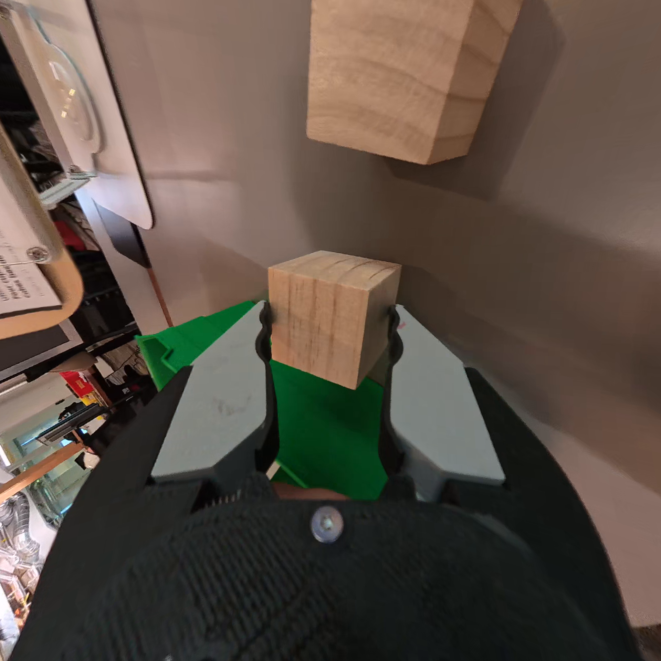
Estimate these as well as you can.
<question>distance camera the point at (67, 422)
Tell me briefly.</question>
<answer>I'd estimate 168.1 centimetres.</answer>
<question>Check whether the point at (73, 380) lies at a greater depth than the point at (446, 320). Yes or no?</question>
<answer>yes</answer>
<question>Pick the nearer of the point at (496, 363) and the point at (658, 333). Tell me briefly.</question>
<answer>The point at (658, 333) is in front.</answer>
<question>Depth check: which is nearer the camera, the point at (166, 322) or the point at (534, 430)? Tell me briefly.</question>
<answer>The point at (534, 430).</answer>
